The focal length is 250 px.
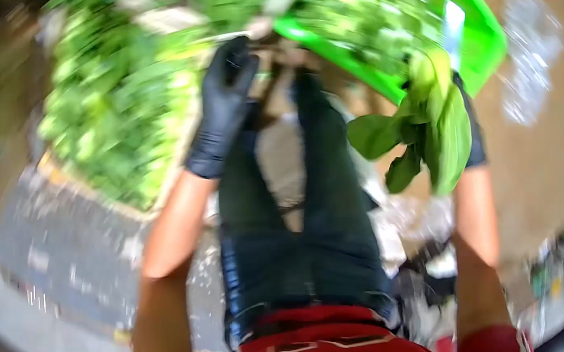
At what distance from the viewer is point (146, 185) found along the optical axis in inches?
27.63

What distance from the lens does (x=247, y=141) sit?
0.706 metres

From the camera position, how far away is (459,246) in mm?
301

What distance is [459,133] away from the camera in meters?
0.215

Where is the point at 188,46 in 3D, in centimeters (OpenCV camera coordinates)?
(-17.9, -24.0, 40.3)

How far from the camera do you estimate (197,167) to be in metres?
0.282

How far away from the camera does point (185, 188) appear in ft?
0.965

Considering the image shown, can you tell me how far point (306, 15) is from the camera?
0.683m

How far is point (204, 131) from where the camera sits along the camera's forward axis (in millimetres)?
279

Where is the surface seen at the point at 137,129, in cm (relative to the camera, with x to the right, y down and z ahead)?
(-35.4, -10.9, 52.9)

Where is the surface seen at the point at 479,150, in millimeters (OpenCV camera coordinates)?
(279, -32, 273)

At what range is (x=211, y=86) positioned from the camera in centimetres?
26.8

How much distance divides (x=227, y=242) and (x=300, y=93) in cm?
57.7
